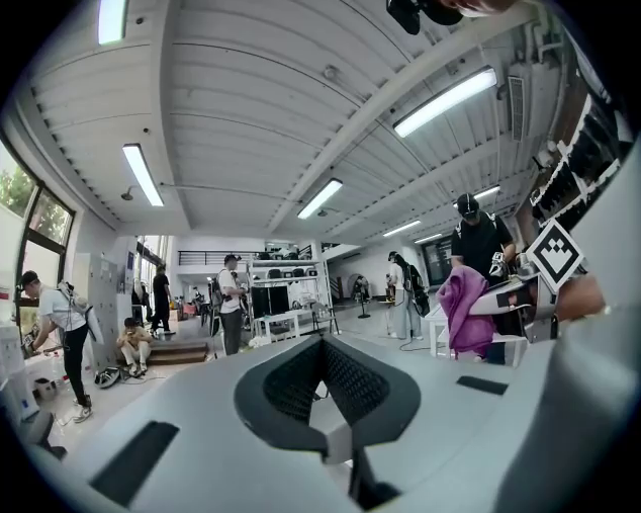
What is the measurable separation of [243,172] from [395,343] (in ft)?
12.223

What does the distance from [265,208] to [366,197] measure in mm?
2261

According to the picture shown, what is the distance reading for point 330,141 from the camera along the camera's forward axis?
1744mm

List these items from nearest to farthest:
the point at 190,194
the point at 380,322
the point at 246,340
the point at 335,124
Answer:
the point at 335,124 → the point at 190,194 → the point at 246,340 → the point at 380,322

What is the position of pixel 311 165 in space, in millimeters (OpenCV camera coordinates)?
(-126, -1366, 2107)

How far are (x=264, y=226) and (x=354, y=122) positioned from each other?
325.0cm

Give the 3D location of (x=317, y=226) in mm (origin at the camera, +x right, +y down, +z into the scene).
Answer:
(-76, -915, 4565)

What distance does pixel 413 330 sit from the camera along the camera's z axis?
2.277 m

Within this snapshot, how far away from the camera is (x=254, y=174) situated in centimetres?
211.9

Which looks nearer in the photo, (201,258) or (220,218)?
(220,218)

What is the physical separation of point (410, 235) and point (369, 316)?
11.152 feet

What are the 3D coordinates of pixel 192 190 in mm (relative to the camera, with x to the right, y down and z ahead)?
(-2185, -1138, 2063)

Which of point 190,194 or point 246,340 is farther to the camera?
point 246,340

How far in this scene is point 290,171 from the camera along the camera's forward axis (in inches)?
87.22

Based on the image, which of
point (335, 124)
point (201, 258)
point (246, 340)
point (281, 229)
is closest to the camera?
point (335, 124)

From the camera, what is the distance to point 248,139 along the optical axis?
1.501 metres

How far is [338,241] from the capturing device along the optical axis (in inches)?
202.17

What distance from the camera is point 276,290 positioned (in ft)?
8.474

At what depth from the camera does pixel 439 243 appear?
504.3cm

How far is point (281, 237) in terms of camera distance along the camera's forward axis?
425.7cm

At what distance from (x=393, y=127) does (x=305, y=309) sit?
3.832m

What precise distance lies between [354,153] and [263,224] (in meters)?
2.800

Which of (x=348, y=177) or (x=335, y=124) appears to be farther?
(x=348, y=177)
